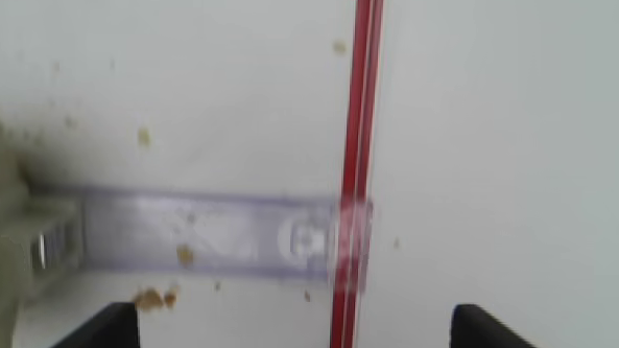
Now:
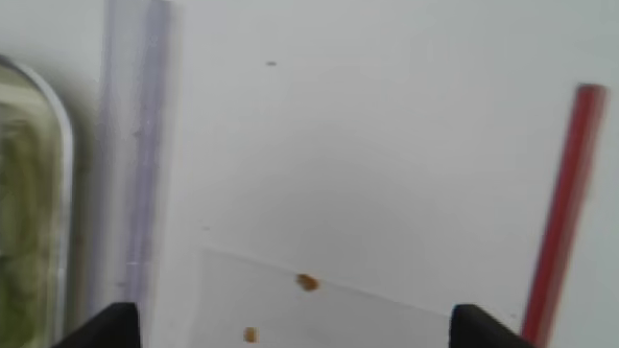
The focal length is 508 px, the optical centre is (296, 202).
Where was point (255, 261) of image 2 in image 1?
out of view
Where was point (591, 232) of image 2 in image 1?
out of view
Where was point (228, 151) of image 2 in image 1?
out of view
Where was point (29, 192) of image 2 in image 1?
out of view
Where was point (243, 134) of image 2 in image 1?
out of view
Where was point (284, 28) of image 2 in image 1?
out of view
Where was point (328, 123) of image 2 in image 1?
out of view
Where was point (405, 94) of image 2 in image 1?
out of view
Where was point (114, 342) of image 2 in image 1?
on the gripper
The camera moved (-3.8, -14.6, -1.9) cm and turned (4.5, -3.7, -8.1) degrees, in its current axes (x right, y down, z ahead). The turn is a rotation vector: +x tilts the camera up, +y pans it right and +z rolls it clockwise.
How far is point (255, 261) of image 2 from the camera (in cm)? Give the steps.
Match in image 1: out of view, so can't triangulate
Depth by eye ≈ 21.3 cm
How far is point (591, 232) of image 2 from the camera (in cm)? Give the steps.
Match in image 1: out of view, so can't triangulate
Depth by eye ≈ 20.3 cm
